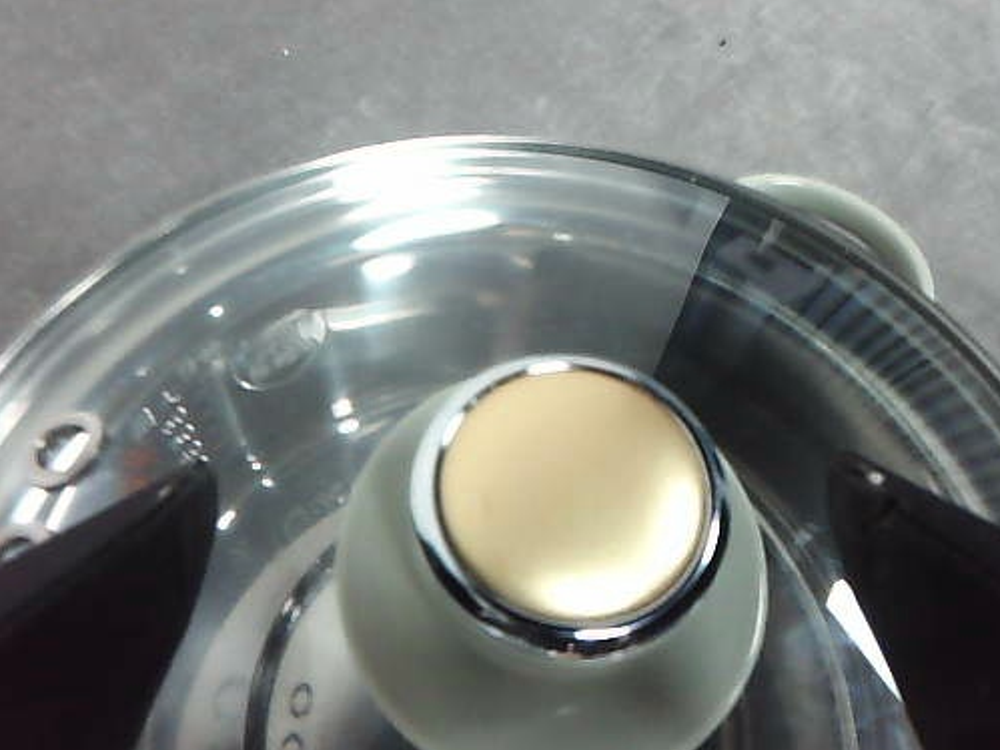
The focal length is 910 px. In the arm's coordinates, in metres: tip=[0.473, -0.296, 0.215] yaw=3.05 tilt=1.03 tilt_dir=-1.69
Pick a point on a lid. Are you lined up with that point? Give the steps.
Lid: pixel (261, 335)
Going straight down, the gripper lands at: (523, 487)
Offset right in the image ≈ -0.062 m
Offset up in the image ≈ 0.071 m
Image right, in the arm's axes = (cos(yaw), sin(yaw)) = (cos(3.05), sin(3.05)) = (-0.996, 0.091)
Image up, in the arm's axes = (-sin(yaw), cos(yaw)) = (-0.091, -0.996)
Move = offset right * image right + offset up * image up = -0.062 * (-0.996, 0.091) + 0.071 * (-0.091, -0.996) = (0.055, -0.076) m
Target = tip + move = (0.473, -0.296) + (0.055, -0.076) = (0.528, -0.372) m
Length of the move = sqrt(0.055^2 + (-0.076)^2) = 0.094 m
Lined up (within 0.02 m)? 0.094 >= 0.02, so no
